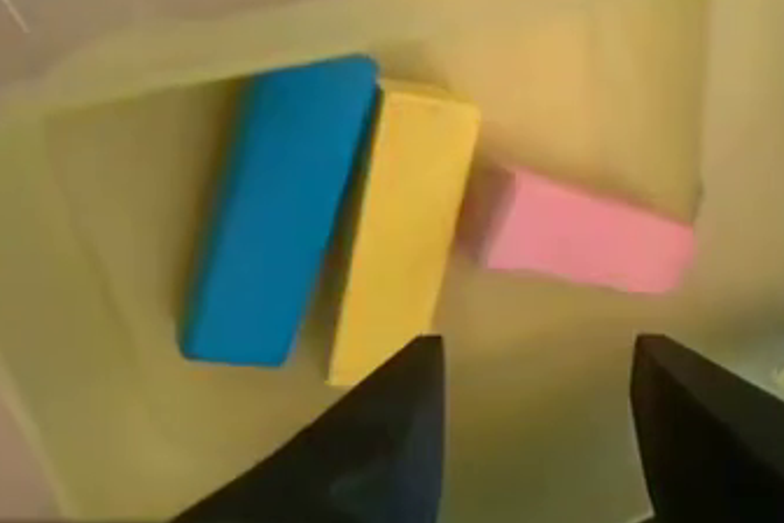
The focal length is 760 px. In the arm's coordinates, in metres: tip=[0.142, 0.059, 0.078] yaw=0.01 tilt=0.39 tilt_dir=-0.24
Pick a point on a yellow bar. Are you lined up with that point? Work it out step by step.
Yellow bar: at (423, 138)
Where the gripper would land: (398, 190)
Error right in the picture ≈ 0.006 m
Error up in the picture ≈ 0.011 m
Picture right, in the arm's axes = (cos(yaw), sin(yaw)) = (cos(0.01), sin(0.01)) = (1.000, 0.010)
Picture up, in the arm's axes = (-sin(yaw), cos(yaw)) = (-0.010, 1.000)
Move = error right × picture right + error up × picture up = 0.006 × (1.000, 0.010) + 0.011 × (-0.010, 1.000) = (0.006, 0.011) m
New position = tip + move = (0.142, 0.059) + (0.006, 0.011) = (0.148, 0.070) m
Distance to move = √(0.006² + 0.011²) = 0.013 m
Lined up (within 0.02 m)? 0.013 < 0.02, so yes
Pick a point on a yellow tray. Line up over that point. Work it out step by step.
Yellow tray: at (703, 73)
Where the gripper would land: (398, 190)
Error right in the picture ≈ 0.099 m
Error up in the picture ≈ 0.013 m
Picture right, in the arm's axes = (cos(yaw), sin(yaw)) = (cos(0.01), sin(0.01)) = (1.000, 0.010)
Picture up, in the arm's axes = (-sin(yaw), cos(yaw)) = (-0.010, 1.000)
Move = error right × picture right + error up × picture up = 0.099 × (1.000, 0.010) + 0.013 × (-0.010, 1.000) = (0.099, 0.014) m
New position = tip + move = (0.142, 0.059) + (0.099, 0.014) = (0.241, 0.073) m
Distance to move = √(0.099² + 0.014²) = 0.100 m
Lined up before the move (within 0.02 m)? 0.100 ≥ 0.02, so no
